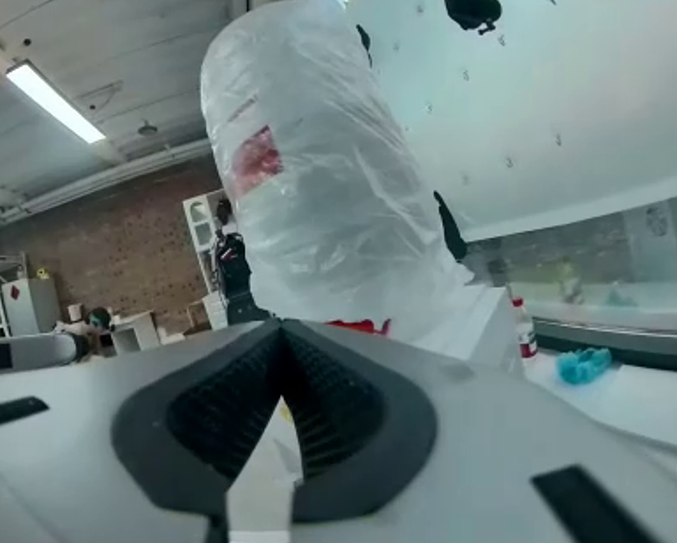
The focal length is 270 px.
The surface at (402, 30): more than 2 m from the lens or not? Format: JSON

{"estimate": false}

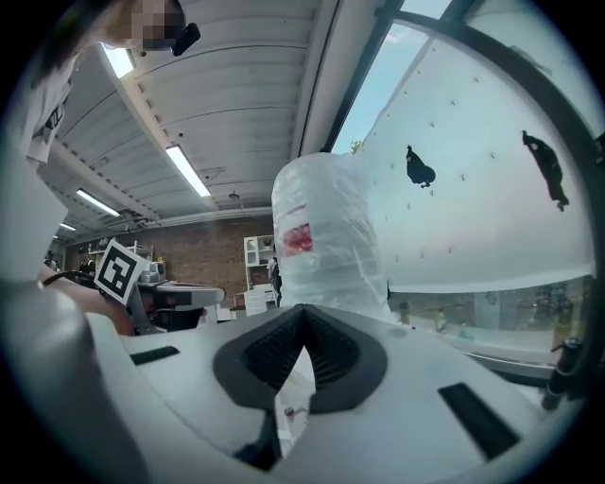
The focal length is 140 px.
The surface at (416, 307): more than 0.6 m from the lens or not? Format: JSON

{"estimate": true}

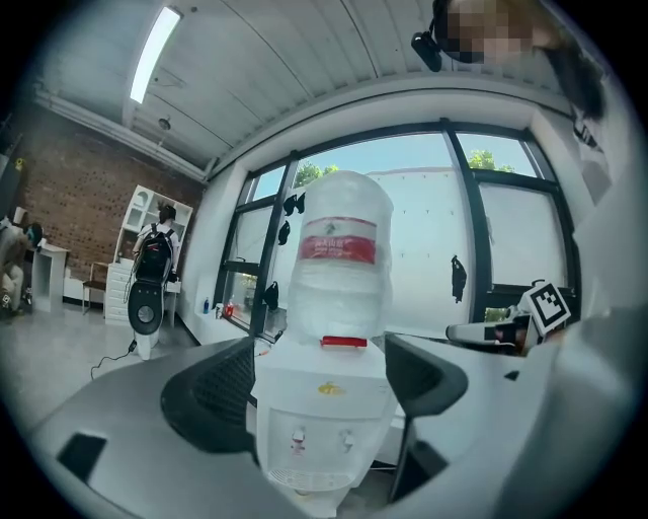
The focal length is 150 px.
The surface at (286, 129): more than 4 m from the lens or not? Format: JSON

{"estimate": false}

